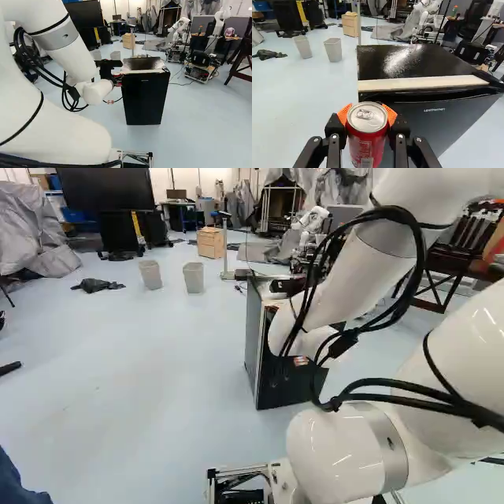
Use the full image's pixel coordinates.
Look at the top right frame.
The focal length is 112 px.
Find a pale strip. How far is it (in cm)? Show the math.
Location: (420, 83)
Edge pixels: (357, 86), (484, 80)
Size in pixels = sqrt((484 - 357)^2 + (86 - 80)^2) = 127 px
Real size ≈ 42.7 cm
Distance = focal length * real size / size in pixels = 112 * 42.7 / 127 = 37.7 cm
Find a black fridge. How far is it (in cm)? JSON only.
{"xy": [432, 125], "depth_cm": 42.0}
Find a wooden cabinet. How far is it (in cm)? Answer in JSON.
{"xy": [350, 26], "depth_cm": 335.2}
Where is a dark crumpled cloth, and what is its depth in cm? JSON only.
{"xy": [270, 54], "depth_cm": 229.2}
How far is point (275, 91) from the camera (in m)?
1.521
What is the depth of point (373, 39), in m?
3.390
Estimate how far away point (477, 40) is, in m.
1.447
